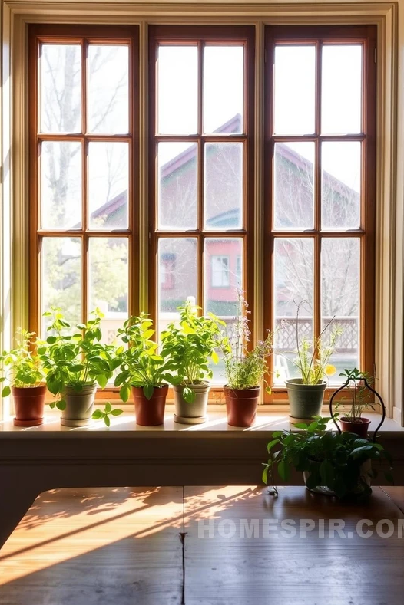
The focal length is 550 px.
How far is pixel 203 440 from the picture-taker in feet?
8.15

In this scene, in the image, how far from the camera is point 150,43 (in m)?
2.74

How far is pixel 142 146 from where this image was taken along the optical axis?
2.75 metres

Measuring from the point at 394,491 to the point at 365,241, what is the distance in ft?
4.20

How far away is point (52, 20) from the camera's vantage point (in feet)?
8.86

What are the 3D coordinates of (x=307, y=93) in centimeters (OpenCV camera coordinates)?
(53, -105, 277)

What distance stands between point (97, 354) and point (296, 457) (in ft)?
3.41

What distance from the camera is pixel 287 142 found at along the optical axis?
2.78 m

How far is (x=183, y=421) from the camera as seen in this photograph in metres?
2.59

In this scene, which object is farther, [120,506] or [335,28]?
[335,28]

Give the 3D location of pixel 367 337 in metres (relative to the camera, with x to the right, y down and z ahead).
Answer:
(0.83, 0.18, 2.79)

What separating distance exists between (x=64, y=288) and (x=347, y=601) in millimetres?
1981

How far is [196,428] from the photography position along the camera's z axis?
252 centimetres

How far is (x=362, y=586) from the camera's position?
1341 mm

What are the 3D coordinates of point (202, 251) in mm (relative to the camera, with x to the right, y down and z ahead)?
(2, -254, 2780)

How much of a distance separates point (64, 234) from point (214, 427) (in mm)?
1202

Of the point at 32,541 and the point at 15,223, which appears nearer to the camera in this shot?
the point at 32,541

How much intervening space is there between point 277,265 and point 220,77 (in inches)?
38.9

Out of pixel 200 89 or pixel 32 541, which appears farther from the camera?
pixel 200 89

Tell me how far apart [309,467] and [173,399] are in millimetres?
1078

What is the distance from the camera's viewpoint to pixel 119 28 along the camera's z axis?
2.73 meters
